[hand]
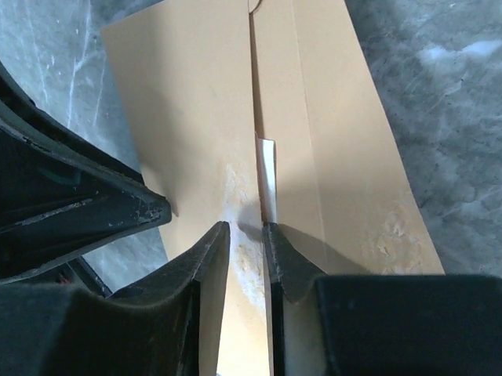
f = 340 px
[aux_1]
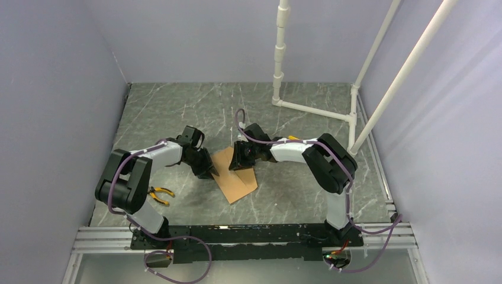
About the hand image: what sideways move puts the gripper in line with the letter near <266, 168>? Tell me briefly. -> Something like 0.009 m right.
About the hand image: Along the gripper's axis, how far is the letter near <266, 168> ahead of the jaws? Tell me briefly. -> 0.012 m in the pointing direction.
